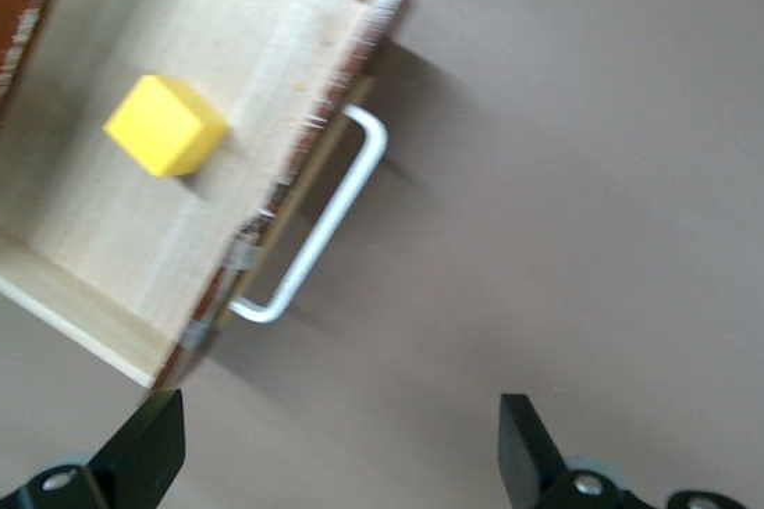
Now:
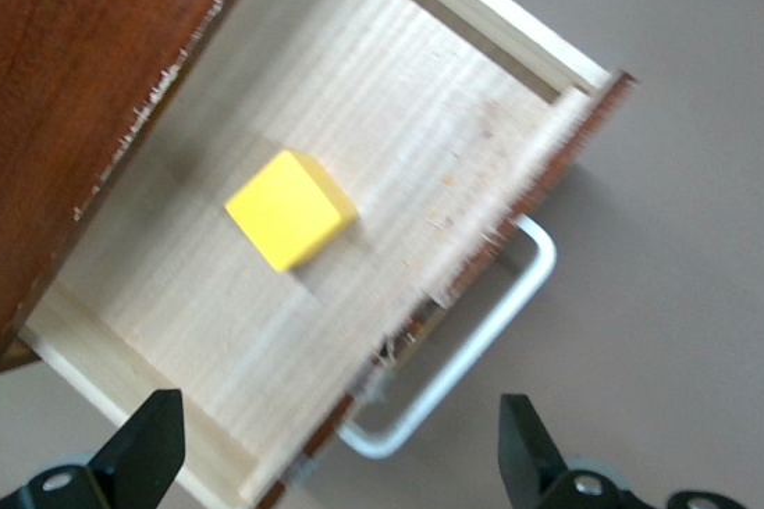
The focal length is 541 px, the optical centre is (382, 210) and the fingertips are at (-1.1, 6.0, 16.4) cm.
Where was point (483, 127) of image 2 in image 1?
[322, 37]
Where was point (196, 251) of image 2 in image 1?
[102, 176]
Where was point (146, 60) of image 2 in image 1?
[6, 7]
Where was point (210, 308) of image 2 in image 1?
[122, 224]
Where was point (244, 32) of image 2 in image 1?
out of view
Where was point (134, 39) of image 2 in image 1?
out of view
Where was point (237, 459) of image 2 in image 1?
[158, 343]
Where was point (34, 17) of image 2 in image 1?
out of view
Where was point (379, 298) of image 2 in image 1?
[250, 193]
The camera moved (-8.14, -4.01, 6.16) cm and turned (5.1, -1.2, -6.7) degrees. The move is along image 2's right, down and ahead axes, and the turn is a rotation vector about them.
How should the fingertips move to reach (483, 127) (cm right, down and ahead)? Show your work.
In image 1: (322, 37)
Lens distortion: small
Corrected for the turn = (322, 37) rotated by (-5.1, 1.2, 6.7) degrees = (352, 84)
Shift in x = 352 - 483 = -131 px
Pixels from centre = 352 - 382 = -30 px
Depth = (focal length * move right - pixels from centre * move ahead) / shift = (541 * (-8.14) - (-30) * 6.16) / (-131) = (-4403.74 - (-184.8)) / (-131) = -4218.94 / (-131) = 32.2 cm
Right of the camera = (x - centre x) * depth / focal length = (483 - 382) * 32.2 / 541 = 6.0 cm
Down from the camera = (y - centre y) * depth / focal length = (127 - 210) * 32.2 / 541 = -4.9 cm
Offset = (right, down, depth) - fingertips = (6.0, -4.9, 32.2) - (-1.1, 6.0, 16.4) = (7.1, -10.9, 15.8) cm
If I closed now, would that point be between the fingertips? no
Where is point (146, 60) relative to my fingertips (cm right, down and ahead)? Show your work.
In image 1: (6, 7)
Lens distortion: small
Corrected for the turn = (6, 7) rotated by (-5.1, 1.2, 6.7) degrees = (56, 23)
Shift in x = 56 - 146 = -90 px
Pixels from centre = 56 - 382 = -326 px
Depth = (focal length * move right - pixels from centre * move ahead) / shift = (541 * (-8.14) - (-326) * 6.16) / (-90) = (-4403.74 - (-2008.16)) / (-90) = -2395.58 / (-90) = 26.6 cm
Right of the camera: about -11.7 cm
Down from the camera: about -7.5 cm
Offset = (right, down, depth) - fingertips = (-11.7, -7.5, 26.6) - (-1.1, 6.0, 16.4) = (-10.6, -13.5, 10.2) cm
If I closed now, would that point be between the fingertips? no
